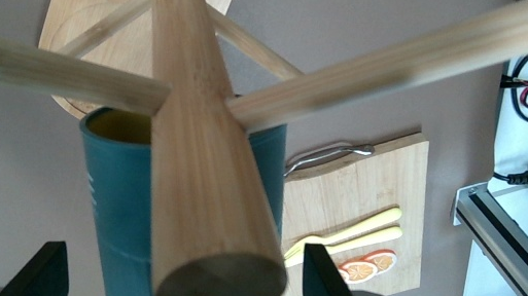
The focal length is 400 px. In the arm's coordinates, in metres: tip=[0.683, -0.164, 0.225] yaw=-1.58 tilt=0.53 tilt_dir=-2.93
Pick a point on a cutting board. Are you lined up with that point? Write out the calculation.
Cutting board: at (331, 195)
Where the gripper would land: (163, 40)
Gap right in the picture ≈ 0.183 m
Gap up in the picture ≈ -0.209 m
Picture right, in the arm's axes = (cos(yaw), sin(yaw)) = (cos(-1.58), sin(-1.58)) = (-0.009, -1.000)
Picture up, in the arm's axes = (-sin(yaw), cos(yaw)) = (1.000, -0.009)
Move = gap right × picture right + gap up × picture up = 0.183 × (-0.009, -1.000) + (-0.209) × (1.000, -0.009) = (-0.211, -0.181) m
Goal = tip + move = (0.683, -0.164) + (-0.211, -0.181) = (0.472, -0.345) m
Length of the move = √((-0.211)² + (-0.181)²) = 0.278 m
Lined up (within 0.02 m)? 0.278 ≥ 0.02, so no
